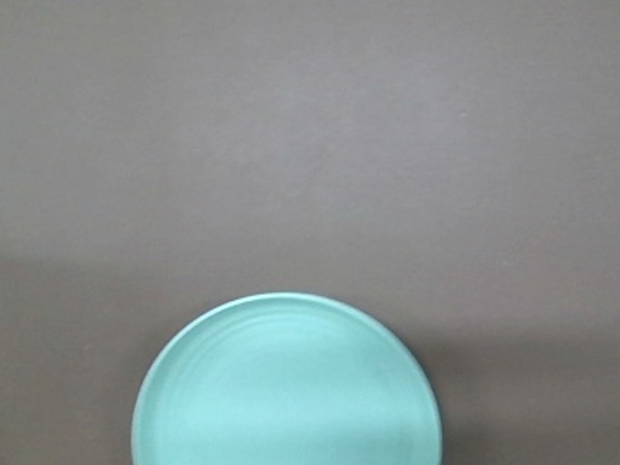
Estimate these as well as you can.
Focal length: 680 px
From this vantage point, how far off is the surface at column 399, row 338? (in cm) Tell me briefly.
About 44.2 centimetres.
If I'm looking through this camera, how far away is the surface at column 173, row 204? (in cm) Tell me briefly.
It's roughly 45.4 centimetres from the lens.
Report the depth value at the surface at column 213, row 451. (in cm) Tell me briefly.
The surface at column 213, row 451 sits about 44.9 centimetres away.
